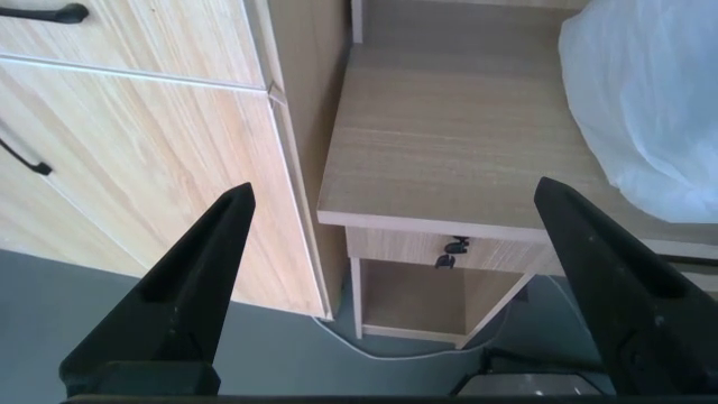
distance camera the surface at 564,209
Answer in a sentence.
The estimated depth of the surface at 564,209 from the camera is 11.3 cm.
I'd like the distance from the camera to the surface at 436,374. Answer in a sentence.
From the lens, the surface at 436,374 is about 97.0 cm away.
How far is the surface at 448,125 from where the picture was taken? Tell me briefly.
The surface at 448,125 is at a depth of 48.6 cm.
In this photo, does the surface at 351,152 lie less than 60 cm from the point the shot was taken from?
Yes
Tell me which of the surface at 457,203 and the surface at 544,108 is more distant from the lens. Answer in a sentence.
Comparing the surface at 544,108 and the surface at 457,203, the more distant object is the surface at 544,108.
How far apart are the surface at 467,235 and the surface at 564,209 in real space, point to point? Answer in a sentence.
The segment joining the surface at 467,235 and the surface at 564,209 has a length of 30.5 cm.
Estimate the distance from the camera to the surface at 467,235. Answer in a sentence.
The surface at 467,235 lies at roughly 41.1 cm from the camera.
